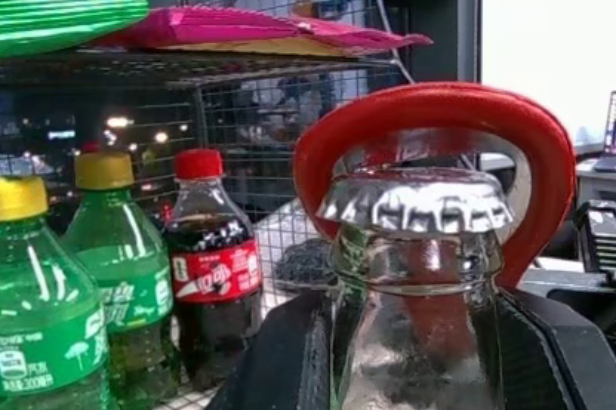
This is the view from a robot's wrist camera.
The dark cola bottle is how far from the camera? Give it in cm.
Answer: 37cm
Length of the silver cap (longest side)? Give it in cm.
Answer: 3cm
